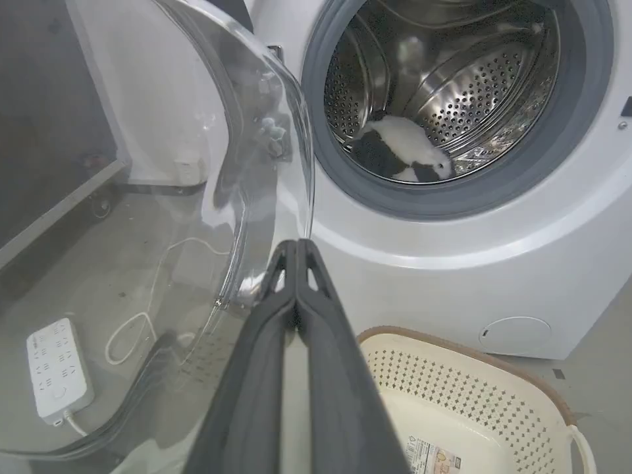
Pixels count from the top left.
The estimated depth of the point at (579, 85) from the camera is 0.348 meters.
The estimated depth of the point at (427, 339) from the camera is 0.513 meters.
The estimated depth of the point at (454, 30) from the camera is 0.631 meters.
